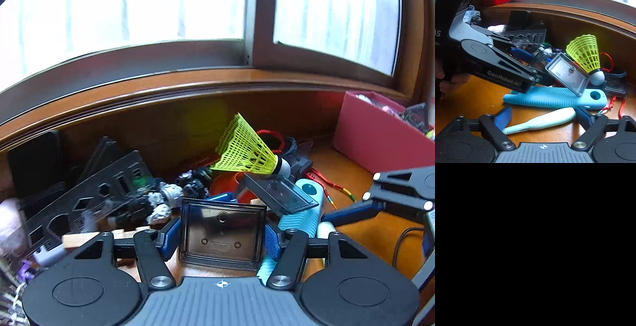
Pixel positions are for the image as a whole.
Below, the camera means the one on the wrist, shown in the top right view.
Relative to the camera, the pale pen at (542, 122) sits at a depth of 14.3 cm.
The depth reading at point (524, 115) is 16.6 cm.
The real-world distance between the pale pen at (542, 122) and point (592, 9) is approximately 34.7 cm.
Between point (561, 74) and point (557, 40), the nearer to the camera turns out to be point (561, 74).
